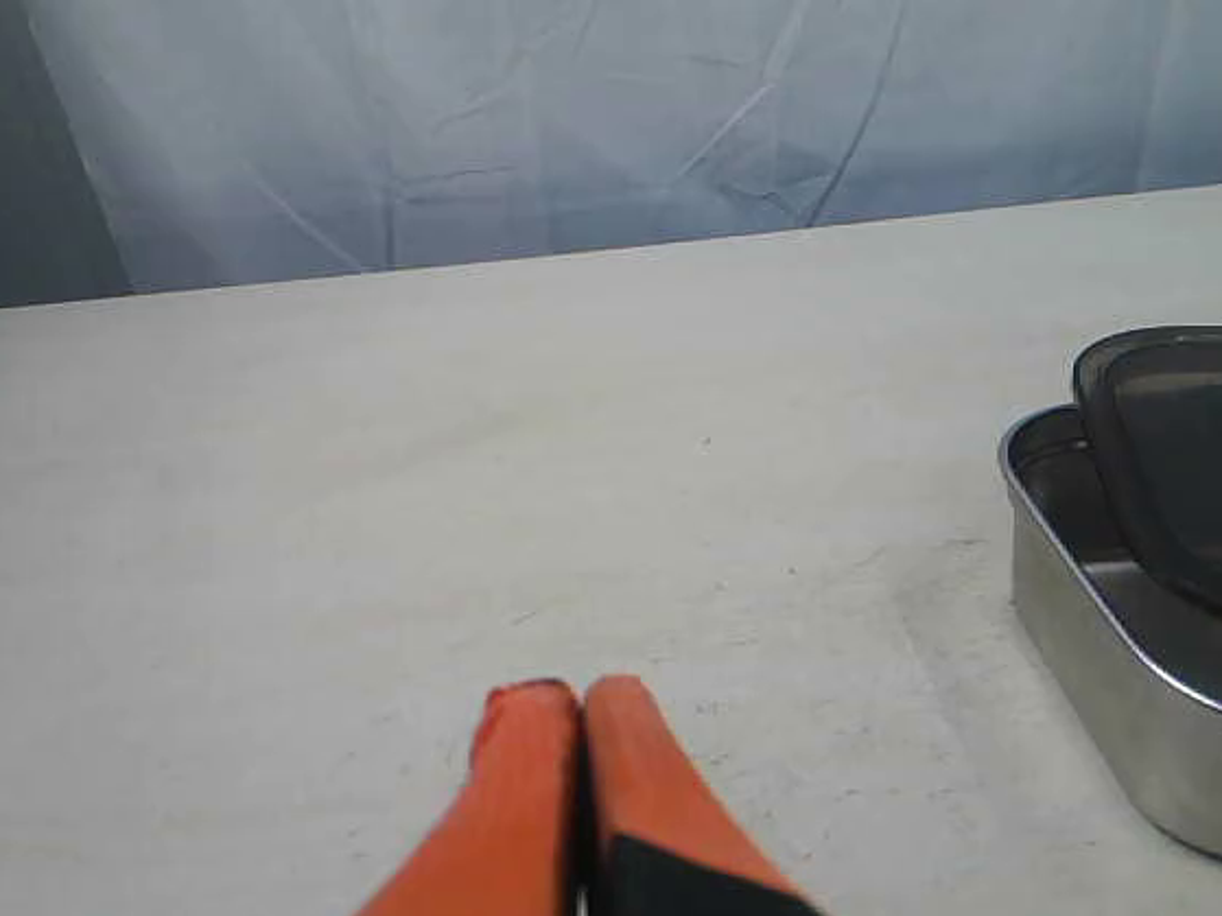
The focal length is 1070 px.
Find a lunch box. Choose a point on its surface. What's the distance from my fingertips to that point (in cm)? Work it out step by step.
Where the fingertips would meet: pixel (583, 761), depth: about 12.0 cm
Lunch box: pixel (1129, 656), depth: about 27.2 cm
Ahead = object depth - fingertip depth = 27.2 - 12.0 = 15.2 cm
Right of the fingertips: about 13.9 cm
Down from the fingertips: about 1.4 cm
Total distance = sqrt(ahead^2 + right^2 + down^2) = sqrt(15.2^2 + 13.9^2 + 1.4^2) = 20.6 cm
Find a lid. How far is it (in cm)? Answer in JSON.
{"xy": [1196, 451], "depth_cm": 31.9}
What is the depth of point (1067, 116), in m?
0.669
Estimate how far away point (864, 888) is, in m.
0.289
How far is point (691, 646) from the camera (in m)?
0.371
